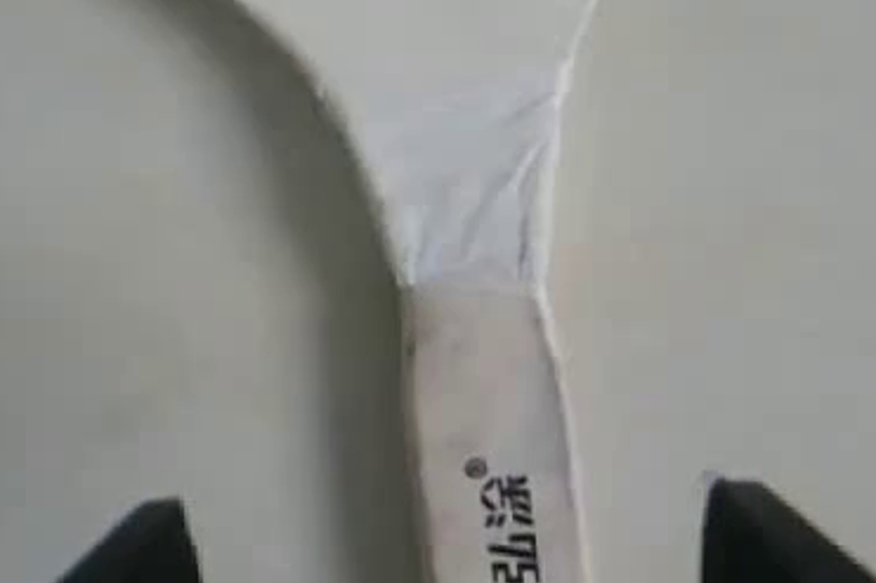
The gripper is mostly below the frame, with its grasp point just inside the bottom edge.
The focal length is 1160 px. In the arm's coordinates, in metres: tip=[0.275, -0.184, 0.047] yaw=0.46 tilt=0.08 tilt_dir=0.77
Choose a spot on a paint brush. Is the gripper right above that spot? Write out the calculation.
Paint brush: at (480, 225)
Where the gripper would land: (423, 366)
Offset right in the image ≈ 0.008 m
Offset up in the image ≈ 0.019 m
Image right, in the arm's axes = (cos(yaw), sin(yaw)) = (cos(0.46), sin(0.46)) = (0.896, 0.444)
Image up, in the arm's axes = (-sin(yaw), cos(yaw)) = (-0.444, 0.896)
Move = offset right × image right + offset up × image up = 0.008 × (0.896, 0.444) + 0.019 × (-0.444, 0.896) = (-0.001, 0.021) m
New position = tip + move = (0.275, -0.184) + (-0.001, 0.021) = (0.274, -0.163) m
Length of the move = √((-0.001)² + 0.021²) = 0.021 m
Lined up (within 0.02 m)? 0.021 ≥ 0.02, so no
